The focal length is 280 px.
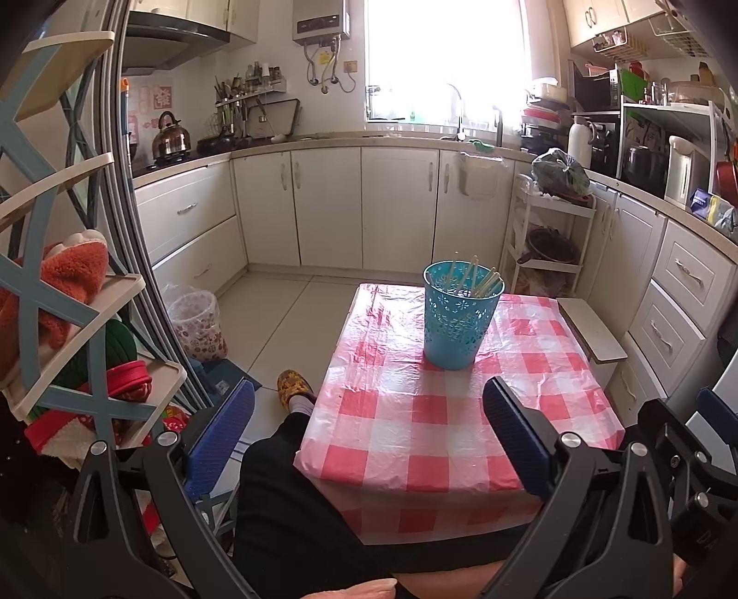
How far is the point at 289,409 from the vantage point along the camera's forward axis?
0.805 meters

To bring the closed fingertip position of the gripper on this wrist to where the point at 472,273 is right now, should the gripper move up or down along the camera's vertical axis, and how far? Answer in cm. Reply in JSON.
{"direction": "up", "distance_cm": 8.2}

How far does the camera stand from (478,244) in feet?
4.448

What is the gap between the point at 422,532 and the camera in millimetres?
318

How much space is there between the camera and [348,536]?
0.261 meters

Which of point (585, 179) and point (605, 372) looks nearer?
point (605, 372)

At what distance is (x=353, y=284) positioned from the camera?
158.6 centimetres

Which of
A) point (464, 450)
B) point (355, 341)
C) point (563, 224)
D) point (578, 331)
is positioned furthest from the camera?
point (563, 224)

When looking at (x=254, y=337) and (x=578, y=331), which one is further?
(x=254, y=337)

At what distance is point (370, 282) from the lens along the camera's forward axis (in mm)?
1603

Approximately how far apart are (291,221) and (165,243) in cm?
70.0

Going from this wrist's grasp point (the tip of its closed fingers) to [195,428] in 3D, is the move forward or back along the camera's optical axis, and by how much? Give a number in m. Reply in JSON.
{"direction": "back", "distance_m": 0.058}

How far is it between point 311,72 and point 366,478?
2079 millimetres

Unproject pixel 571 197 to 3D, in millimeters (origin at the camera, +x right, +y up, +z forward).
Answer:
(846, 422, 892)

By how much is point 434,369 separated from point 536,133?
1.652 m

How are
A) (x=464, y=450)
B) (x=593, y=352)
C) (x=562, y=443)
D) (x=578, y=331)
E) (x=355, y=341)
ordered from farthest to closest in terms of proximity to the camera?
1. (x=578, y=331)
2. (x=593, y=352)
3. (x=355, y=341)
4. (x=464, y=450)
5. (x=562, y=443)

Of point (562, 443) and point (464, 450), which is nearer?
point (562, 443)

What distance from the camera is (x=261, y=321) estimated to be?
131.0cm

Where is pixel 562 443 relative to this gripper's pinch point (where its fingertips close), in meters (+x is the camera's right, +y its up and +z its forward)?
(0.058, -0.008, -0.070)

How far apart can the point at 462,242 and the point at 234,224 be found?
49.94 inches

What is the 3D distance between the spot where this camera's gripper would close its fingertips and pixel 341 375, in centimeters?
35.2

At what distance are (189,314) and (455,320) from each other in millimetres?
1026

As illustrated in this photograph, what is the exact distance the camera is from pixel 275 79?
1.411m

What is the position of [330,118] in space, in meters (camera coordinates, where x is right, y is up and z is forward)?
(-0.237, 1.200, 1.595)

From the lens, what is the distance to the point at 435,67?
1.334 meters

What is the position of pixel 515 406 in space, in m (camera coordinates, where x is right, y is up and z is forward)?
(0.052, -0.038, 0.085)

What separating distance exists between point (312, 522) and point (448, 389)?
0.297m
